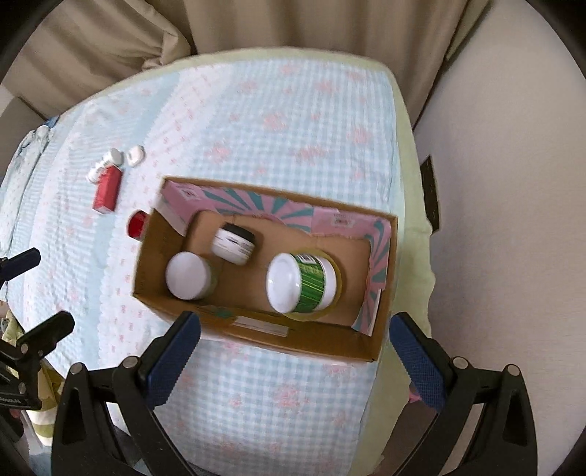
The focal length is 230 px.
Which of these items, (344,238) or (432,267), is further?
(432,267)

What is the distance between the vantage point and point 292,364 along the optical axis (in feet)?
0.97

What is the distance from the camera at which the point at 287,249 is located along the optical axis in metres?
0.33

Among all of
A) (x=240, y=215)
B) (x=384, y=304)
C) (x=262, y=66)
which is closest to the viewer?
(x=384, y=304)

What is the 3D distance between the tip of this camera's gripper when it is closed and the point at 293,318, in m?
0.15

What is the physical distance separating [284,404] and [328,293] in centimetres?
19.6

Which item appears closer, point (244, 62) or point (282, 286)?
point (282, 286)

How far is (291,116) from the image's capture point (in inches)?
15.14

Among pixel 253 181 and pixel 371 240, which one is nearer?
pixel 371 240

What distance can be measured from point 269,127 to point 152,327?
0.42 m

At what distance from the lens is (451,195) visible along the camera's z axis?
0.46m

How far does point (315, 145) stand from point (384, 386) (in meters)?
0.42

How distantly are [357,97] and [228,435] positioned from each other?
2.276 ft

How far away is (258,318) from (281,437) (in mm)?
214

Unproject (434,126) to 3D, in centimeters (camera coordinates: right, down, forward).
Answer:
(42.9, -37.0, 51.1)

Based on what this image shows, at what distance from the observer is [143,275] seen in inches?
10.04

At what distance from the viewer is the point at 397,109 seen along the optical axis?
38.4cm

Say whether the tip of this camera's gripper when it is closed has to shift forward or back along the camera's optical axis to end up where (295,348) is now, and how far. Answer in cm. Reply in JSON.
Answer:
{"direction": "forward", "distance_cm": 8.7}

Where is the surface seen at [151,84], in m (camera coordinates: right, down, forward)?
(-0.439, -0.504, 0.448)

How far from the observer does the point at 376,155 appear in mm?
358

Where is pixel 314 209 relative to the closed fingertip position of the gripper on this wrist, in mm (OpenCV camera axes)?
(24, -82, 130)

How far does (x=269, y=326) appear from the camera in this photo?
25.9cm

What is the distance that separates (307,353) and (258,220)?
21.1 centimetres

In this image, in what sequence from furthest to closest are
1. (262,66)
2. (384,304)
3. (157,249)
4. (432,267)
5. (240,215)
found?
1. (432,267)
2. (262,66)
3. (240,215)
4. (157,249)
5. (384,304)

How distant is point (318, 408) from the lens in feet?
0.91

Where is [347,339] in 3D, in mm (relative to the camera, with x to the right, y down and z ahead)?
(66, 112, 255)

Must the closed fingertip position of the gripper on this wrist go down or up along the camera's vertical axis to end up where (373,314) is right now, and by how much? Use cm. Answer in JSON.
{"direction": "down", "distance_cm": 4.0}
